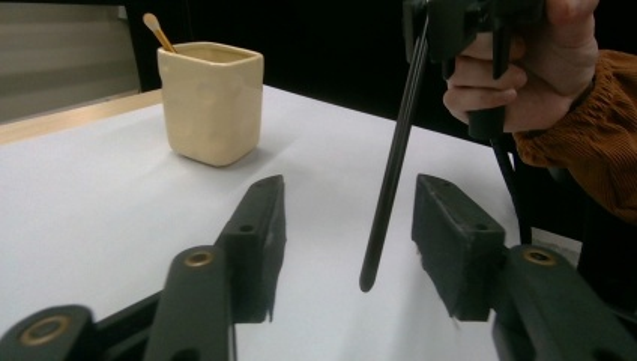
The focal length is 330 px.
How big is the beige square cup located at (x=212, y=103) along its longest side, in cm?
Around 13.8 centimeters.
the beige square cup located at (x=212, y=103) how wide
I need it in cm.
Around 9.6 centimeters.
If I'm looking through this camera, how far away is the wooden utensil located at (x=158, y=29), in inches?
Around 11.7 inches.
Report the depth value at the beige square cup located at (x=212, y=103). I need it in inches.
Around 12.0 inches.
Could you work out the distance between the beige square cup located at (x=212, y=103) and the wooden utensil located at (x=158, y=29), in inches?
Around 3.2 inches.
